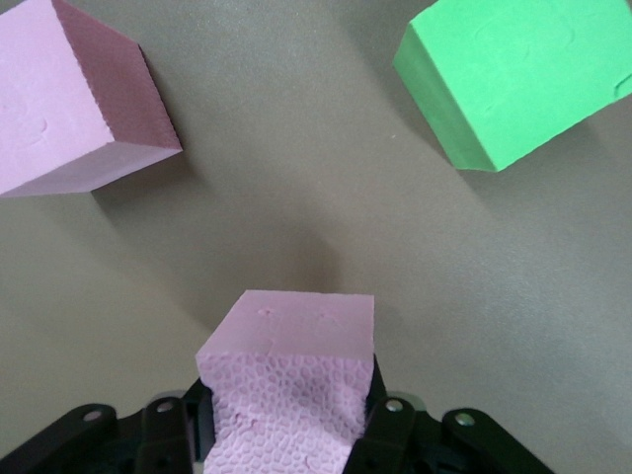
Q1. Find the depth of the pink block at (291, 386).
A1. Somewhere near 124 millimetres.

Q2. What's farther from the viewpoint: the spot at pixel (559, 434) or the green block at (513, 73)?
A2. Probably the spot at pixel (559, 434).

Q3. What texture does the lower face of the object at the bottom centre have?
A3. Bumpy, pebble-like texture

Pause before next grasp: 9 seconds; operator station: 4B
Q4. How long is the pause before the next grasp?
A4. The pause before the next grasp is 9 seconds.

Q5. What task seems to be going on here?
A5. Picking up or placing foam blocks

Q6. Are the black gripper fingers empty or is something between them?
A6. Something is between them

Q7. Range to the spot at pixel (427, 299)?
A7. Maybe 210 millimetres.

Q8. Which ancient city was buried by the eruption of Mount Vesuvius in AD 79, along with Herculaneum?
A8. Pompeii was buried by the eruption along with Herculaneum.

